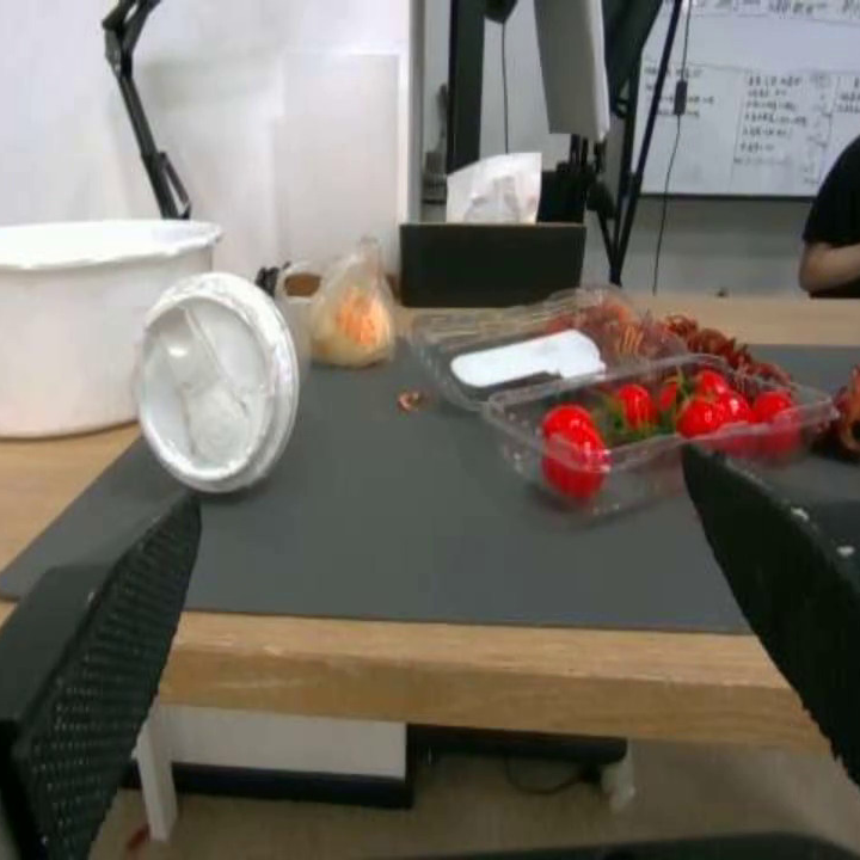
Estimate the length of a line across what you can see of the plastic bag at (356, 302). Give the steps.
Physical size ≈ 7.2 cm
Opposite edges: (312, 305), (392, 300)
Size in pixels = sqrt((392 - 312)^2 + (305 - 300)^2) = 80 px
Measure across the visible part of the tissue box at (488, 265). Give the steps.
Physical size ≈ 22.7 cm
Opposite edges: (400, 265), (582, 265)
Size in pixels = 582 - 400 = 182 px
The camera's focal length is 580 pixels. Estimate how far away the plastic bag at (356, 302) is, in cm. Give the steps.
Distance from the camera = focal length * physical size / size in pixels = 580 * 7.2 / 80 = 52.2 cm
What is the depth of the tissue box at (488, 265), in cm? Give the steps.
Distance from the camera = focal length * physical size / size in pixels = 580 * 22.7 / 182 = 72.3 cm
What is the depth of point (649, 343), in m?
0.46
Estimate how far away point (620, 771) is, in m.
1.13
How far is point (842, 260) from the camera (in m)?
1.68
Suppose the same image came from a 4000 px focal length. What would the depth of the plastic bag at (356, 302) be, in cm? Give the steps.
Distance from the camera = focal length * physical size / size in pixels = 4000 * 7.2 / 80 = 360.0 cm
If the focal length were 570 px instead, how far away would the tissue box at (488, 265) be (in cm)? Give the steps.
Distance from the camera = focal length * physical size / size in pixels = 570 * 22.7 / 182 = 71.1 cm
